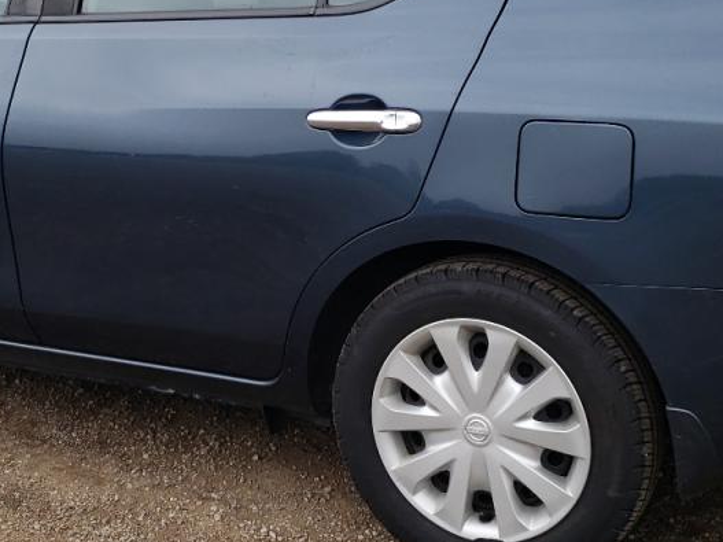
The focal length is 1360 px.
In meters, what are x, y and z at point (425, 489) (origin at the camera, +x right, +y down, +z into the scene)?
(0.14, 0.46, 2.96)

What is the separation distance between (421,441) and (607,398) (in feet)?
1.51

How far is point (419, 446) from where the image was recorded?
2.97 meters

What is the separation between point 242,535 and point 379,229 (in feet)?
2.85

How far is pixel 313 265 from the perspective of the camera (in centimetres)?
291

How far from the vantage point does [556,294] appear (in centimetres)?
269

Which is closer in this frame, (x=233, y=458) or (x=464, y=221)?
(x=464, y=221)

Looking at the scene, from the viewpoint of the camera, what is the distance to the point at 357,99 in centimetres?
279

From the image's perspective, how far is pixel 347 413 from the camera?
117 inches

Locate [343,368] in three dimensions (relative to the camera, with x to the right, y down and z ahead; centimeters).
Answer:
(-4, 21, 295)

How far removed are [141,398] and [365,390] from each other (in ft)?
4.09

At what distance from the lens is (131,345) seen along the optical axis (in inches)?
127

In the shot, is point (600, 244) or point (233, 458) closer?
point (600, 244)

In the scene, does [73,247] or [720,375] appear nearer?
[720,375]

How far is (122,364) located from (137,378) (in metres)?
0.05

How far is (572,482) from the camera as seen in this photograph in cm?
278

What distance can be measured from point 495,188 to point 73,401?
1.79 m

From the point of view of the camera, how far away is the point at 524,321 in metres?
2.71

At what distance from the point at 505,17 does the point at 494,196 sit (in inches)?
14.6

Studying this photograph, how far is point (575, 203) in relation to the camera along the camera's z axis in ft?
8.55

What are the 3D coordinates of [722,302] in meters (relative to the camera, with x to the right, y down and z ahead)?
(0.66, 0.06, 2.56)
